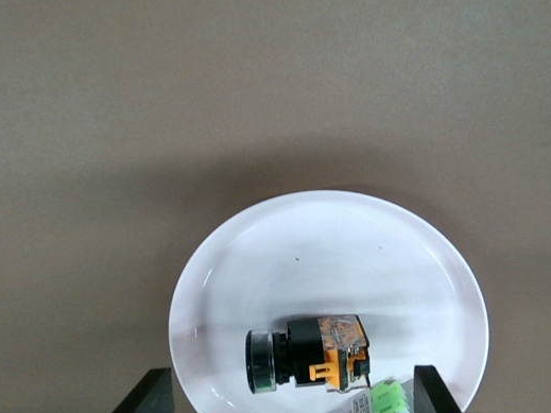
### In the wrist camera's image, what's the vertical gap between the plate at pixel x=328, y=248 and the gripper's pointing direction?
Up by 36 millimeters

### The distance from the gripper fingertips to the switch at pixel x=308, y=354 is what?
59 millimeters

### How far do the fingertips need to slide left or right to match up with the plate at pixel x=328, y=248?
Right by 17 millimeters

